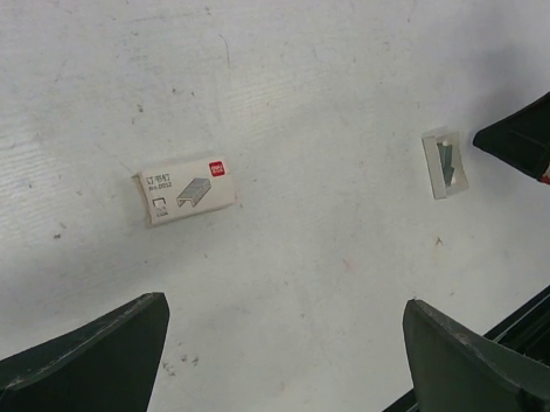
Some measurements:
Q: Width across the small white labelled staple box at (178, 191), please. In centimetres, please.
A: ~2.9cm
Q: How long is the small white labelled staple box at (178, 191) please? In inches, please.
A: ~2.1in
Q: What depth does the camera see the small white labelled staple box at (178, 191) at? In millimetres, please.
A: ~259mm
